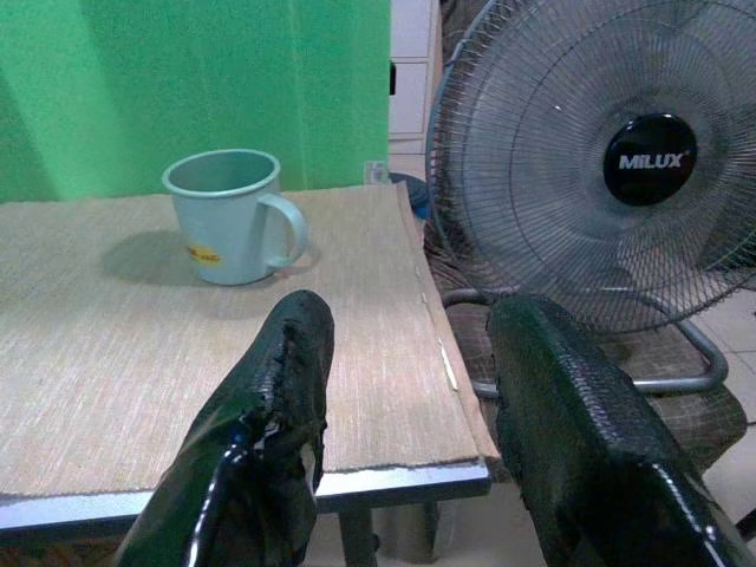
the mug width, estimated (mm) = 76
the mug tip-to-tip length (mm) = 107
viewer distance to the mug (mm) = 321
